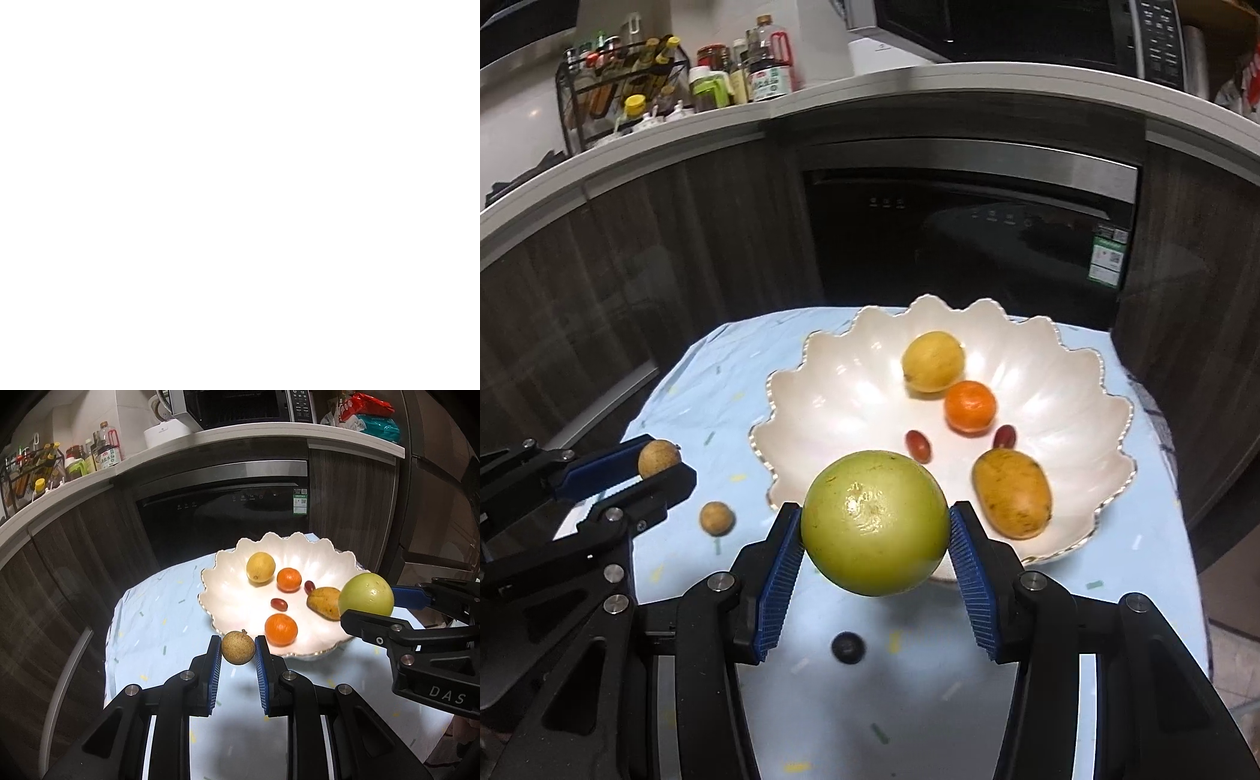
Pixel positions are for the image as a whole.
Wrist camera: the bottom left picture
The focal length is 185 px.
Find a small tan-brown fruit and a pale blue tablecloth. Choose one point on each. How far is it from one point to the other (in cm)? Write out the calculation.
Small tan-brown fruit: at (237, 647), depth ≈ 10.7 cm
Pale blue tablecloth: at (156, 611), depth ≈ 33.7 cm
Difference in the image plane ≈ 16.1 cm
Depth difference = 33.7 − 10.7 = 23.0 cm
Total distance = √(difference in the image plane² + depth difference²) = √(16.1² + 23.0²) = 28.1 cm
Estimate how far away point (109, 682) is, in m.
0.220
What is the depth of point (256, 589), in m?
0.345
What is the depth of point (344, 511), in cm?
46.9
